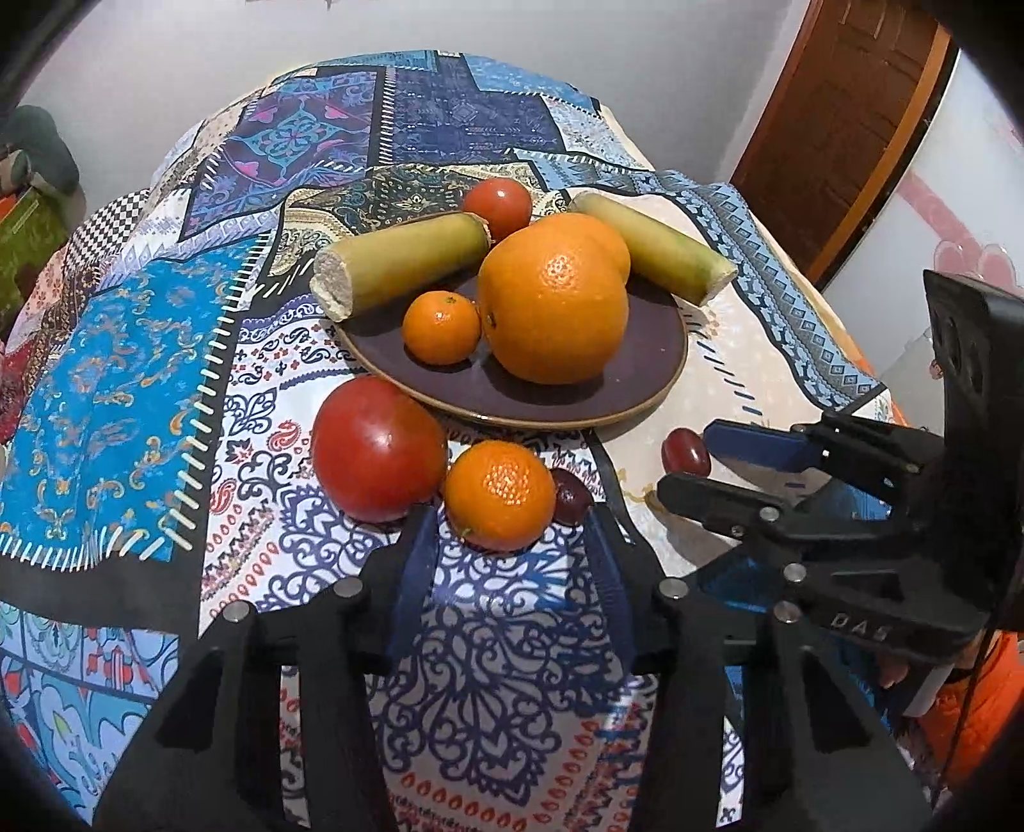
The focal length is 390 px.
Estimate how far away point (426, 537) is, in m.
0.10
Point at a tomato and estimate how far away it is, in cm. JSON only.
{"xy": [498, 198], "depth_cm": 22.1}
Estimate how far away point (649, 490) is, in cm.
16.0
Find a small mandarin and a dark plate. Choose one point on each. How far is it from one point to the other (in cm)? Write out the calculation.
Small mandarin: at (442, 326), depth ≈ 16.0 cm
Dark plate: at (576, 397), depth ≈ 17.1 cm
Offset across the image ≈ 6.4 cm
Depth offset = 17.1 - 16.0 = 1.1 cm
Straight-line distance = √(offset across the image² + depth offset²) = √(6.4² + 1.1²) = 6.5 cm
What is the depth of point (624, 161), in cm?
42.7
